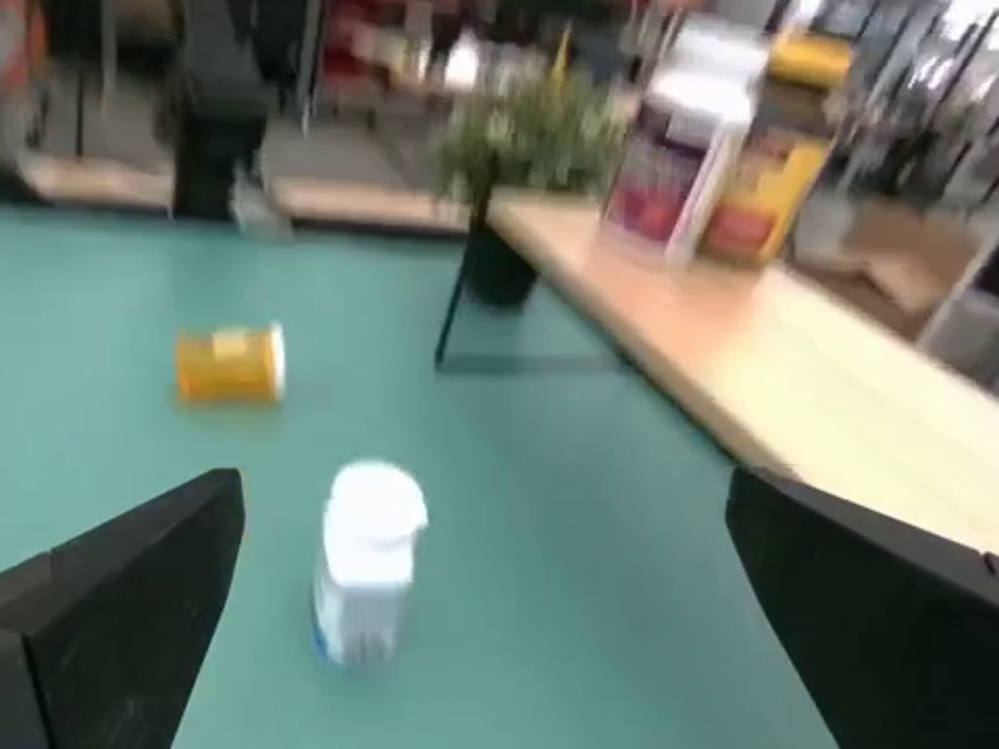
Input: For alignment with the white blue-labelled bottle near [369, 560], would you move the gripper left or right?
Output: Left.
